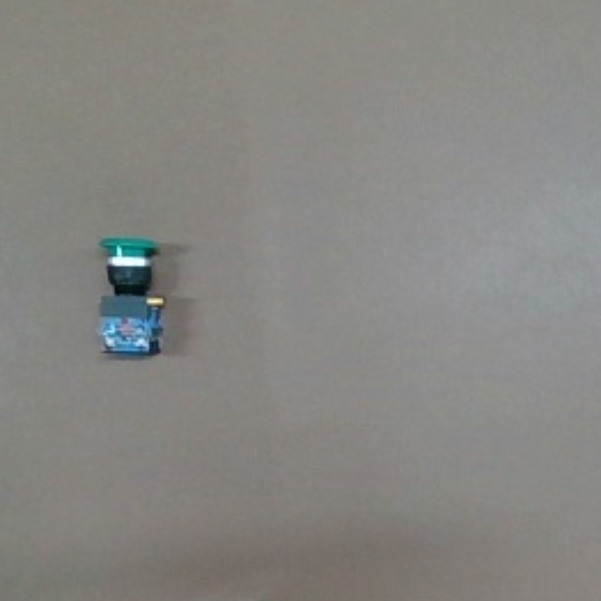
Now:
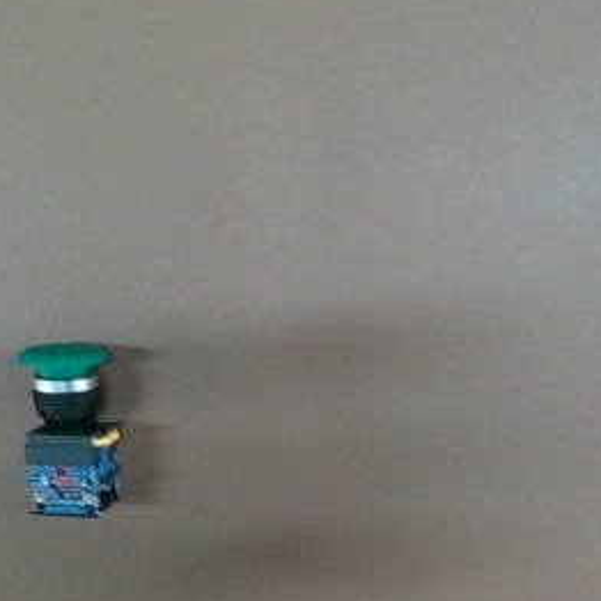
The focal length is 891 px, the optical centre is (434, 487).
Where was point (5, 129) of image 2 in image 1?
[97, 101]
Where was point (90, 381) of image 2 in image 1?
[147, 261]
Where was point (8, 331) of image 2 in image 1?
[91, 235]
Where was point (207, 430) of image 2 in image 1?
[224, 300]
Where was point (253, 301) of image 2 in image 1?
[257, 211]
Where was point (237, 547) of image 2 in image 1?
[243, 384]
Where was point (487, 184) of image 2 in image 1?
[410, 132]
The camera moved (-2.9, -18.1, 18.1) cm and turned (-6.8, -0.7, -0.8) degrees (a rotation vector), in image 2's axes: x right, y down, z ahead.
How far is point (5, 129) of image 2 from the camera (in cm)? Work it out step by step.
Same point in image 1: (97, 101)
Lens distortion: small
Without the rotation = (97, 101) rotated by (6.8, 0.7, 0.8) degrees = (95, -35)
Shift in y = -35 - 129 = -164 px
Pixels from centre = -35 - 487 = -522 px
Depth = (focal length × move down - pixels from centre × move ahead) / shift = (891 × (-18.1) - (-522) × 18.1) / (-164) = (-16127.1 - (-9448.2)) / (-164) = -6678.9 / (-164) = 40.7 cm
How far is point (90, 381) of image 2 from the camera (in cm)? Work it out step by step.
Same point in image 1: (147, 261)
Lens distortion: small
Without the rotation = (147, 261) rotated by (6.8, 0.7, 0.8) degrees = (152, 141)
Shift in y = 141 - 381 = -240 px
Pixels from centre = 141 - 487 = -346 px
Depth = (focal length × move down - pixels from centre × move ahead) / shift = (891 × (-18.1) - (-346) × 18.1) / (-240) = (-16127.1 - (-6262.6)) / (-240) = -9864.5 / (-240) = 41.1 cm
